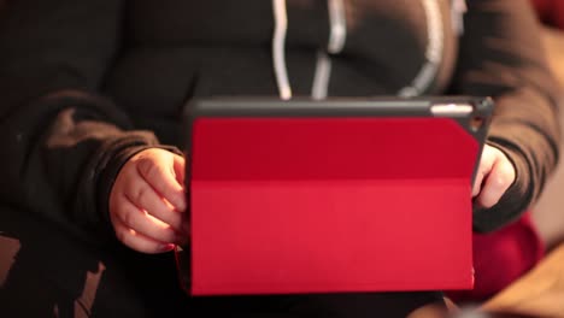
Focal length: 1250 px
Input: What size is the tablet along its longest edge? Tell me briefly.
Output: My estimate is 23.5 centimetres.
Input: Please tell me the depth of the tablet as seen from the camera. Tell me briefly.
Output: The tablet sits about 103.9 centimetres away.
